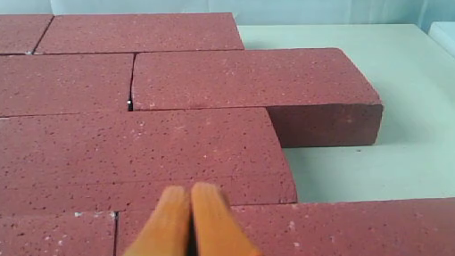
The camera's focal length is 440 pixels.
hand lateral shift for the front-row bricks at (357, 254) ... 10.0 centimeters to the right
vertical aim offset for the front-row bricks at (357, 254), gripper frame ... 10.9 centimeters down
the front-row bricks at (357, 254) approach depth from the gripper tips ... 11.7 centimeters
